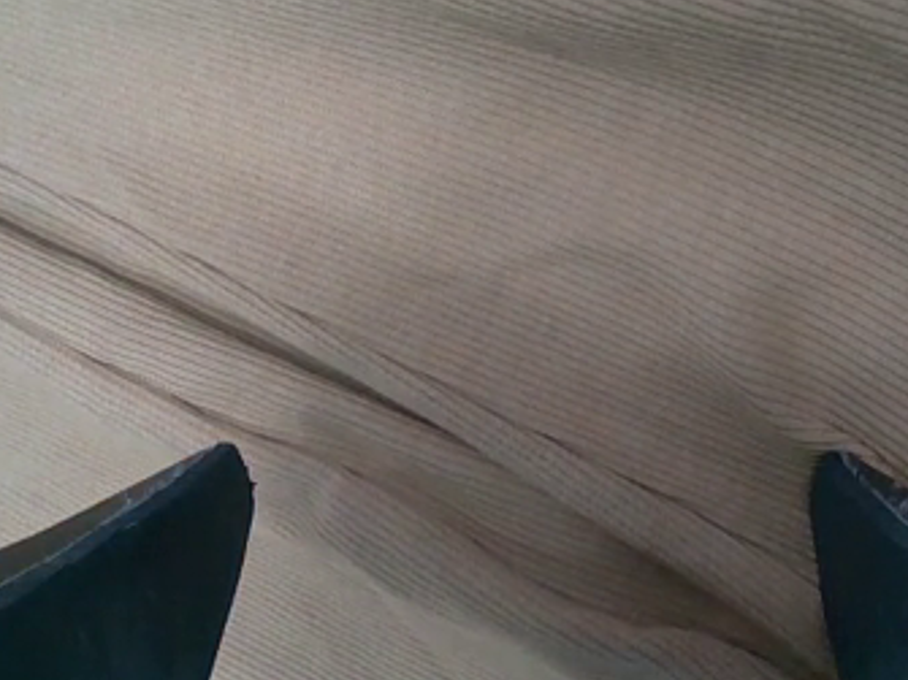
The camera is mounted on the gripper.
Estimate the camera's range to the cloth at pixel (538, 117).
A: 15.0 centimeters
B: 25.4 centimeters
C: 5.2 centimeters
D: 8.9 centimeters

A: 15.0 centimeters

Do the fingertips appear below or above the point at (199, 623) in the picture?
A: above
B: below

A: above

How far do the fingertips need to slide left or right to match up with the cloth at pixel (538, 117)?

Right by 0.1 centimeters.

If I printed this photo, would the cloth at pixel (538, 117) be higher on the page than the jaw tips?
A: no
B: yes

B: yes

